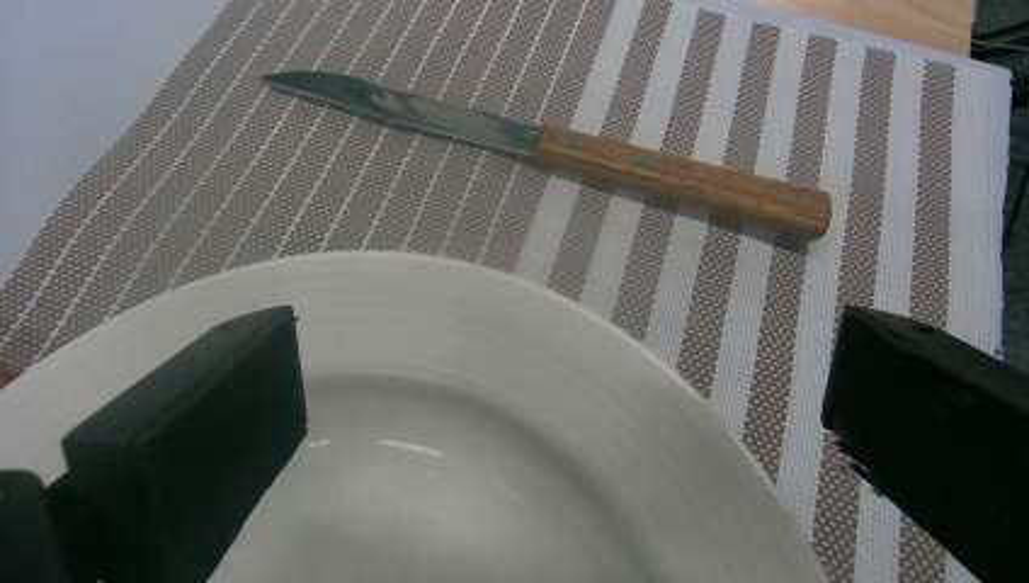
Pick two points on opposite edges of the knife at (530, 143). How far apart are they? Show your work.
Real size: about 20.5 cm
Edges: (266, 77), (828, 218)
Size in pixels = sqrt((828 - 266)^2 + (218 - 77)^2) = 579 px
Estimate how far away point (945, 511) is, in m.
0.068
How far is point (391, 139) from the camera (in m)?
0.190
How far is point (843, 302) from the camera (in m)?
0.168
